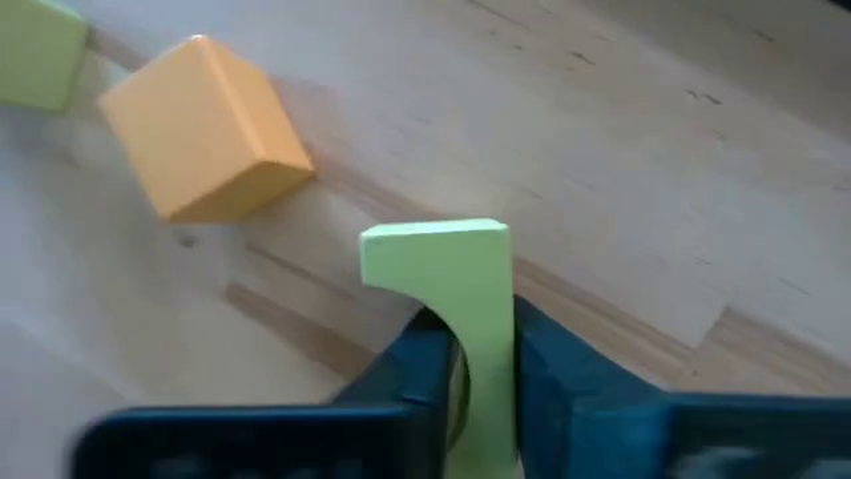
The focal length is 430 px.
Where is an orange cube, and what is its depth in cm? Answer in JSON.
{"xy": [204, 127], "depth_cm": 9.0}
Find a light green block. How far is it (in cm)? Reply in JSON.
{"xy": [451, 285], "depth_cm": 8.4}
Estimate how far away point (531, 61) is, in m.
0.11
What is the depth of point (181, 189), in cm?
9.1
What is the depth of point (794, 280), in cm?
10.6
